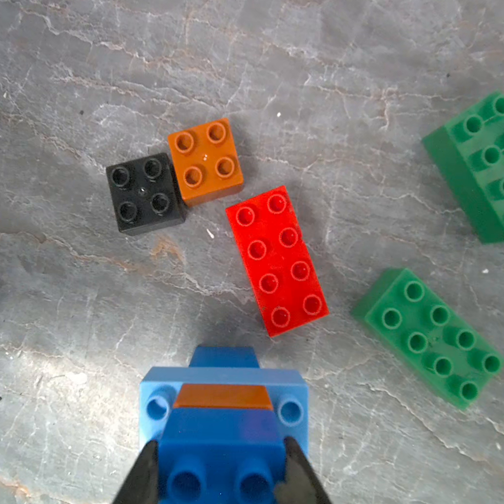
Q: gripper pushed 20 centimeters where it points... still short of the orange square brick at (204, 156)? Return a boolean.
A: False
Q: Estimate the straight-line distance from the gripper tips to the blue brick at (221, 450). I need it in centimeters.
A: Approximately 1.7 centimeters
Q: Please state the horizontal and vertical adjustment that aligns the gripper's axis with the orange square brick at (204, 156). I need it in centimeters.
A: Left by 0.9 centimeters, up by 6.2 centimeters
